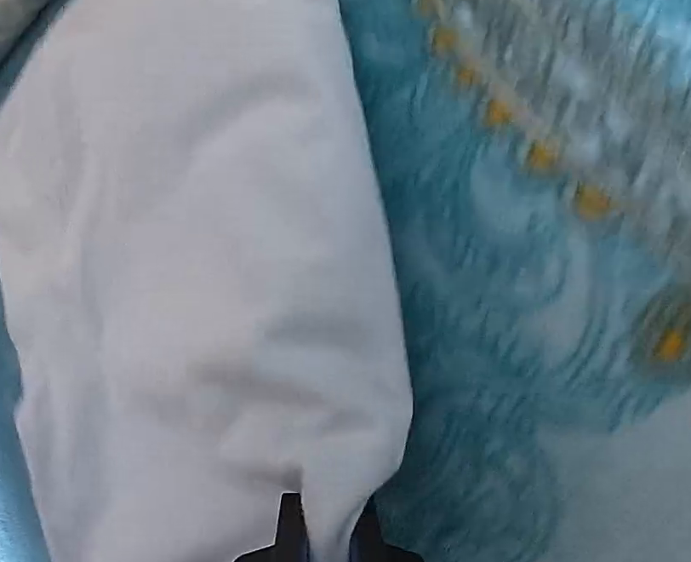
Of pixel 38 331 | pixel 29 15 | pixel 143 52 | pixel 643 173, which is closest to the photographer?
pixel 643 173

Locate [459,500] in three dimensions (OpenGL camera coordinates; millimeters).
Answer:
(33, -61, -137)

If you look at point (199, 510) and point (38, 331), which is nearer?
point (199, 510)

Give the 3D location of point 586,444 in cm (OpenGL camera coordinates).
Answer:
(6.3, -4.0, -12.0)

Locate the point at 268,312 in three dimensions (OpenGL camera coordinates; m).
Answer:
(-0.018, -0.007, -0.123)

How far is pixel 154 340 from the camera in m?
0.146

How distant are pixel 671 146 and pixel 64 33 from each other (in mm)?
230

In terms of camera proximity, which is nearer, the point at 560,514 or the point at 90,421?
the point at 560,514

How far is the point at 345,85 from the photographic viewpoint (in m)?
0.131

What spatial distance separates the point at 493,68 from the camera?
0.447 ft

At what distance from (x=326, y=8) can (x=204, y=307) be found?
0.298 ft

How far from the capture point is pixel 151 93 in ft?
0.505

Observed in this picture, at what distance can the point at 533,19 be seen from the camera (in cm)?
13.0

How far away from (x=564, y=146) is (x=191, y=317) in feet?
0.359

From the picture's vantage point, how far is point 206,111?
0.470ft

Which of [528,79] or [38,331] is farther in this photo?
[38,331]

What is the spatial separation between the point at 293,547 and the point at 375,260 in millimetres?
66

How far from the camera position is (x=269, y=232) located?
0.128 m

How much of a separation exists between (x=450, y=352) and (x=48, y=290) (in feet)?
0.539

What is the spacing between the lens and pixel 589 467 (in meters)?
0.119

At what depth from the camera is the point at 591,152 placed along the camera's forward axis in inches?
4.84

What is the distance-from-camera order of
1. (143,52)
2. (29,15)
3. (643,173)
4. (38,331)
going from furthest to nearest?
1. (29,15)
2. (38,331)
3. (143,52)
4. (643,173)

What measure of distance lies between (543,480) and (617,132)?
9.4 cm
